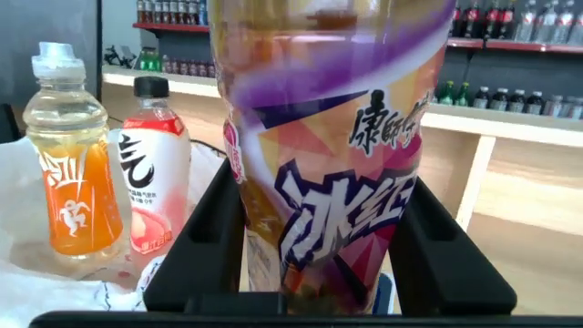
Any idea how far the surface at <151, 216> is from the surface at <162, 49>? Answer: It comes to 2.237 meters.
Pick the farther one: the surface at <24, 313> or the surface at <51, 169>. Answer: The surface at <51, 169> is further away.
How far would I have to move to get from the surface at <68, 17> to the surface at <566, 85> in a straight line? Answer: Just about 2.144 meters.
Could you estimate how far the surface at <566, 85> is from the camera? Answer: About 1.571 meters.
Is the surface at <151, 216> less than 0.6 meters away from where the picture was taken? Answer: Yes.
Please tell me the depth of the surface at <68, 17> as seen from the camera. Answer: It's 0.591 meters away.
What's the camera's distance to the surface at <475, 225>? Answer: The depth is 0.492 meters.
